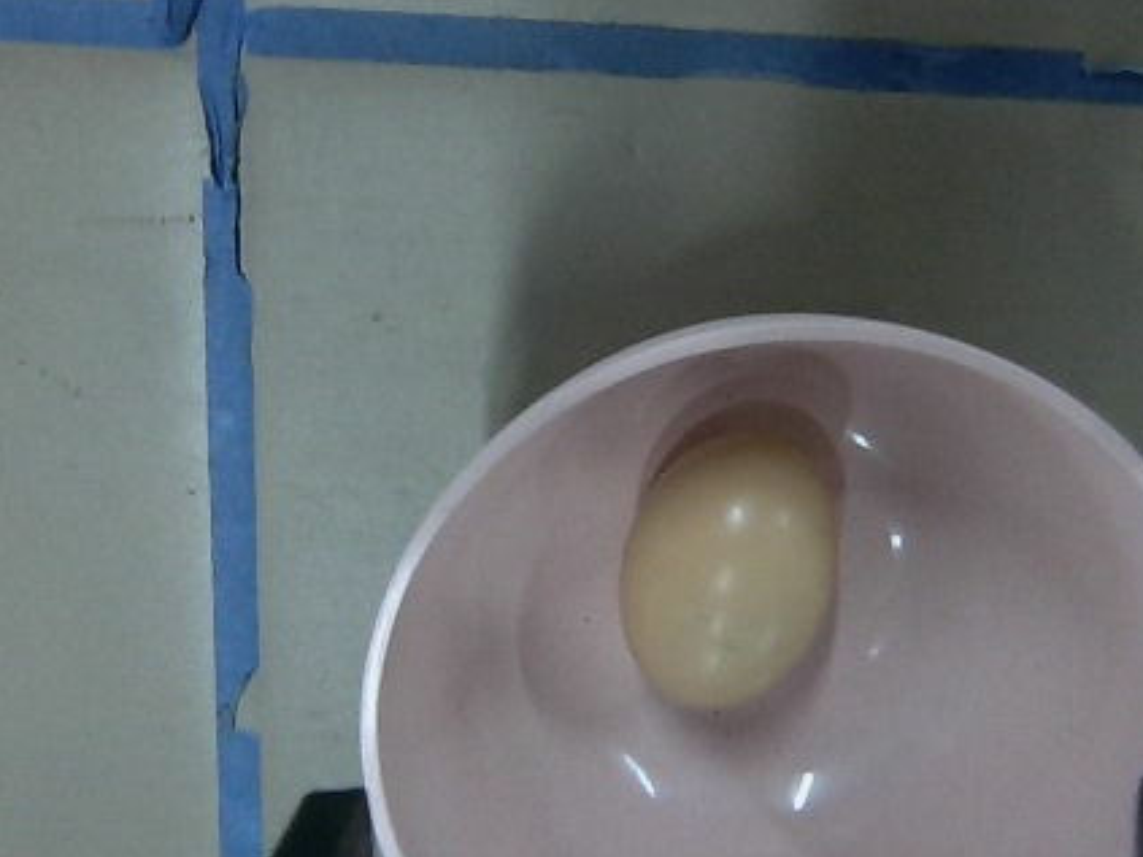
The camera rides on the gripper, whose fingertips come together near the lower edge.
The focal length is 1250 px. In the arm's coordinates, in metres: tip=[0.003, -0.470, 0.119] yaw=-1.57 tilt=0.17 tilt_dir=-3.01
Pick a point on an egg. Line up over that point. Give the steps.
Egg: pixel (733, 539)
Going straight down, the gripper lands at: (700, 540)
Offset right in the image ≈ 0.007 m
Offset up in the image ≈ 0.000 m
Image right, in the arm's axes = (cos(yaw), sin(yaw)) = (cos(-1.57), sin(-1.57)) = (0.001, -1.000)
Image up, in the arm's axes = (-sin(yaw), cos(yaw)) = (1.000, 0.001)
Move = offset right * image right + offset up * image up = 0.007 * (0.001, -1.000) + 0.000 * (1.000, 0.001) = (0.000, -0.007) m
Target = tip + move = (0.003, -0.470) + (0.000, -0.007) = (0.003, -0.477) m
Distance to move = sqrt(0.000^2 + (-0.007)^2) = 0.007 m
Lined up to begin with (within 0.02 m)? 0.007 < 0.02, so yes
